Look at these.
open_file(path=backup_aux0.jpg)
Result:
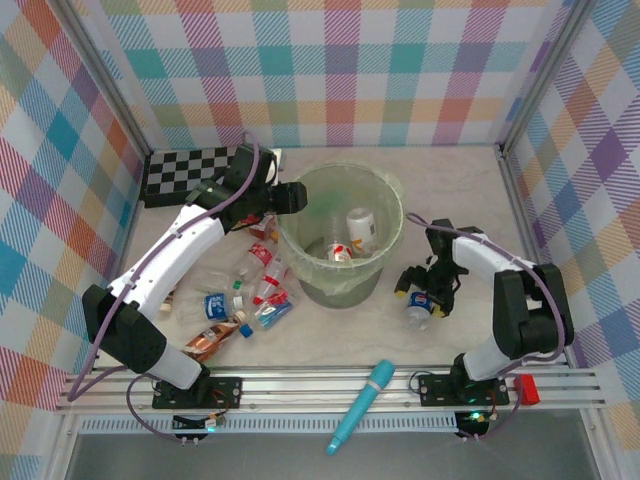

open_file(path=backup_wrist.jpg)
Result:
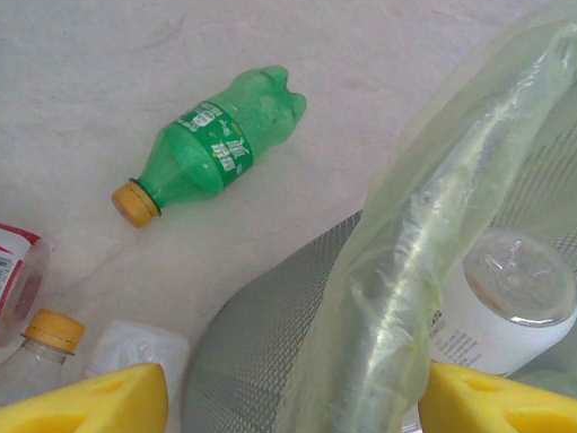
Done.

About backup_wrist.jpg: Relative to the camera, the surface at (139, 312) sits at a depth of 31.4 cm.
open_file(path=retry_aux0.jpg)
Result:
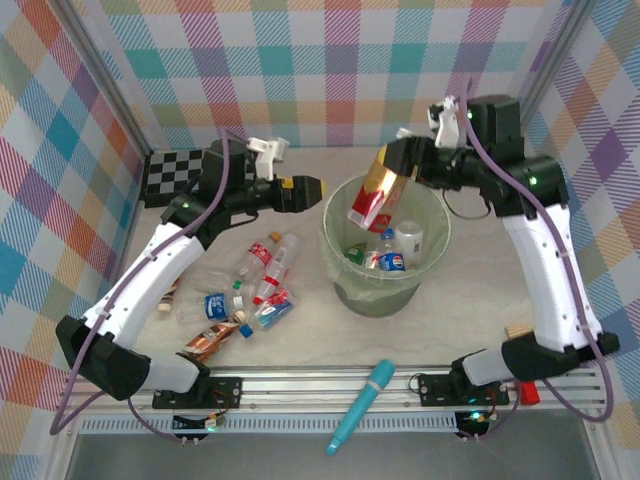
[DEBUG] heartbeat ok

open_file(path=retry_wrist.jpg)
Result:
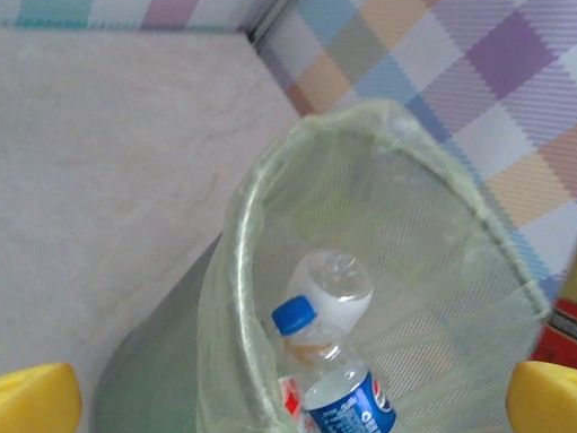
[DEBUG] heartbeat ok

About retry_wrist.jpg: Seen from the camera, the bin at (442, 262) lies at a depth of 34.8 cm.
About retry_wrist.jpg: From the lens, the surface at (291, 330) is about 32.1 cm away.
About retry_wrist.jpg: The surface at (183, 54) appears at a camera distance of 66.9 cm.
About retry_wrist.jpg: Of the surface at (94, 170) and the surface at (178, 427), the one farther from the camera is the surface at (94, 170).
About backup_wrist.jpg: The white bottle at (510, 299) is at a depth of 21.1 cm.
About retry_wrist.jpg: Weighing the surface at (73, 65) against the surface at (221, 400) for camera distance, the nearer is the surface at (221, 400).
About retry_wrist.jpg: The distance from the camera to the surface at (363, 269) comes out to 37.2 cm.
